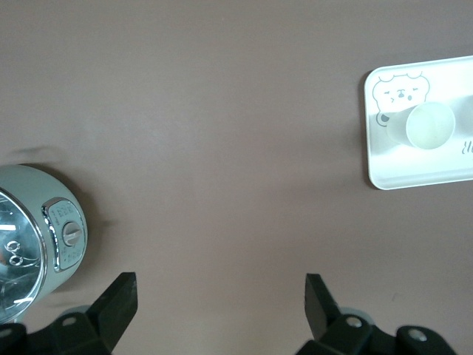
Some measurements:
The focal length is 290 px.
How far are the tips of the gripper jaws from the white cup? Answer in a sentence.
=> The distance from the fingertips to the white cup is 445 mm.
